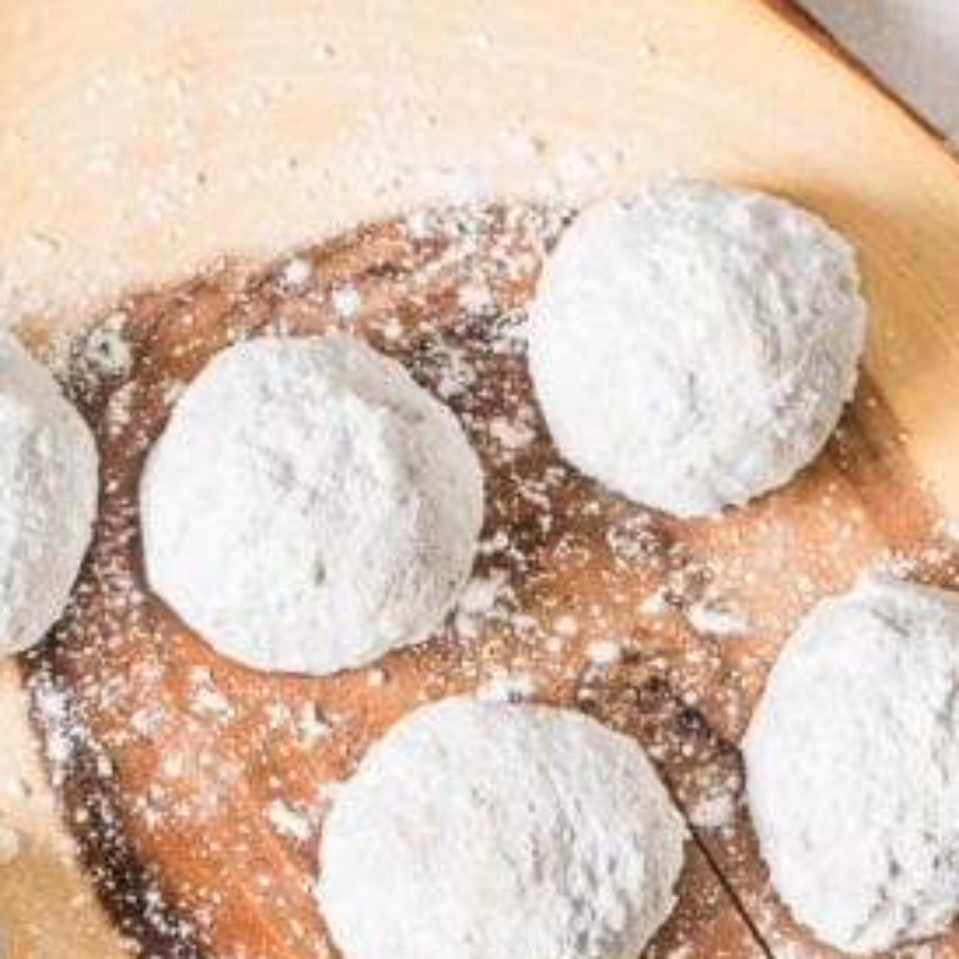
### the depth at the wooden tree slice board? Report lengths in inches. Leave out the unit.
28.2

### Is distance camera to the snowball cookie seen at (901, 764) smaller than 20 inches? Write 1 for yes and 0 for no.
0

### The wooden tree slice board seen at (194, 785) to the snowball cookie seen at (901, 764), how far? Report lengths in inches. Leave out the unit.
4.4

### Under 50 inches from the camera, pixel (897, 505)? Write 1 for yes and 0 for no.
1

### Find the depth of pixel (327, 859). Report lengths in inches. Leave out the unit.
27.8

